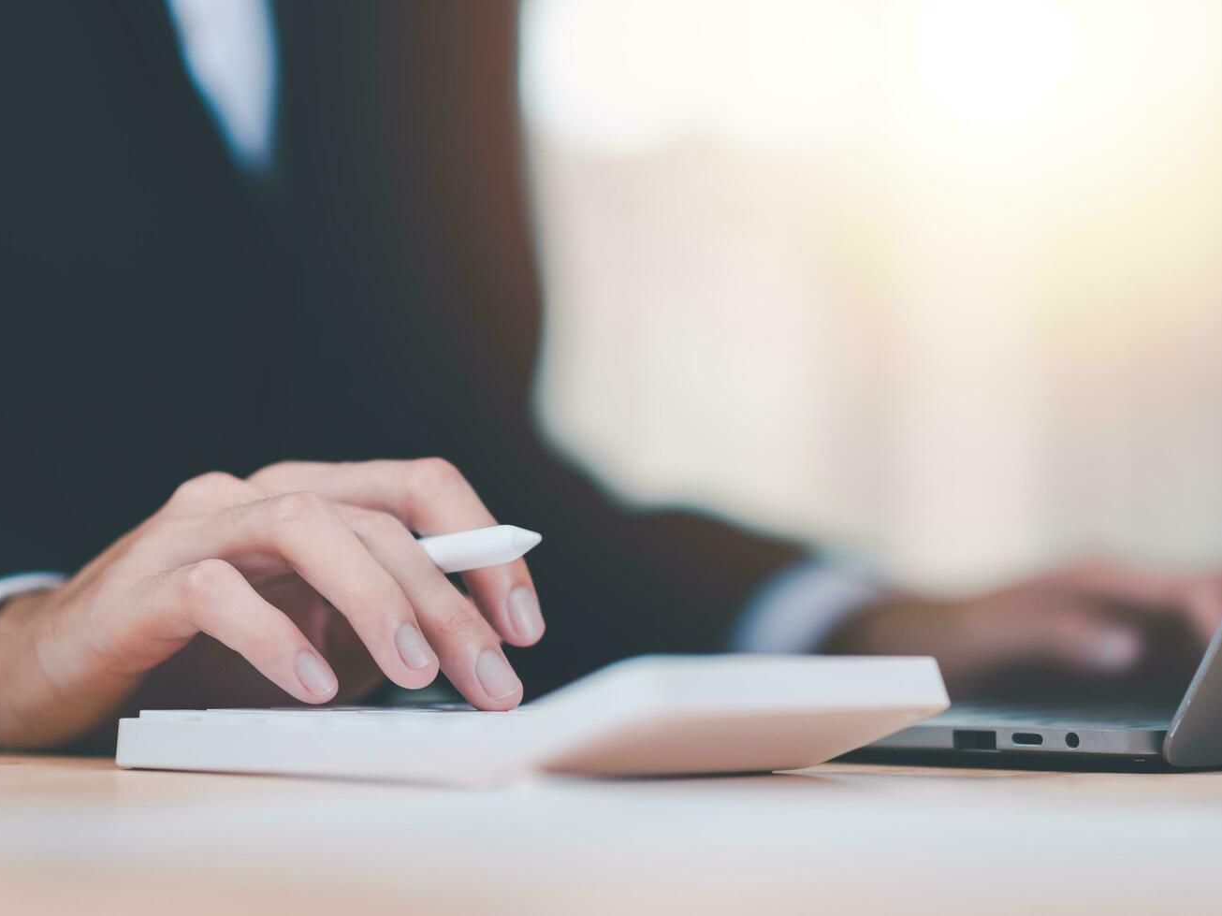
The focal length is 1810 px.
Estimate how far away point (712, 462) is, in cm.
83.1
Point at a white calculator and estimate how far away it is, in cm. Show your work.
Location: (570, 724)
Opposite edges: (117, 755), (942, 699)
Size in pixels = √((942 − 117)² + (755 − 699)²) = 827 px
Physical size ≈ 20.0 cm
Depth = focal length × physical size / size in pixels = 1810 × 20.0 / 827 = 43.8 cm
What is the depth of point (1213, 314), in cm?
71.1
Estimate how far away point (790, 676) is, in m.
0.420
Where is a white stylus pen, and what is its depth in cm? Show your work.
Location: (480, 547)
Opposite edges: (426, 552), (542, 538)
Size in pixels = √((542 − 426)² + (552 − 538)²) = 117 px
Physical size ≈ 3.6 cm
Depth = focal length × physical size / size in pixels = 1810 × 3.6 / 117 = 55.7 cm
